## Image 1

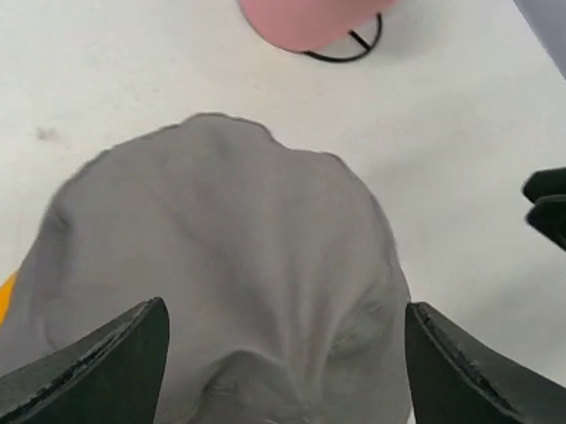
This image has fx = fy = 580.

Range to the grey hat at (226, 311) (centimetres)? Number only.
21.9
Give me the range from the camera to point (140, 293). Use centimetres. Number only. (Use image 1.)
22.5
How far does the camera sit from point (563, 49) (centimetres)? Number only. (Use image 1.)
80.2
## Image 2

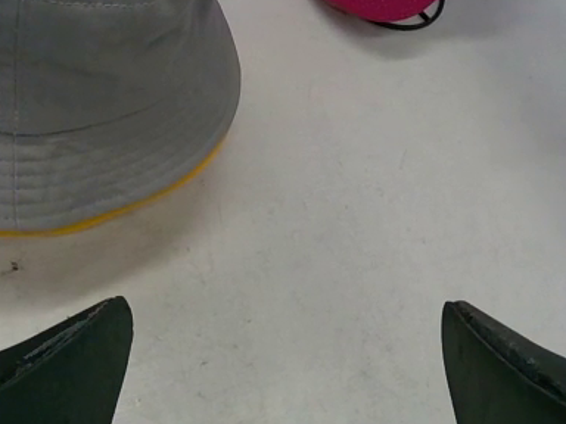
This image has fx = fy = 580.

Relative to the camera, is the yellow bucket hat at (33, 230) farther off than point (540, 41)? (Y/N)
N
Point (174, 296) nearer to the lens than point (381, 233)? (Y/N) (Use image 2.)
Y
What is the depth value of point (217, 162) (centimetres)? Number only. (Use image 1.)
24.3
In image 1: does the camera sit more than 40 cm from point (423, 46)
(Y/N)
Y
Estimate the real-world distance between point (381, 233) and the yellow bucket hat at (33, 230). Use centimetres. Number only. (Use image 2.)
27.0
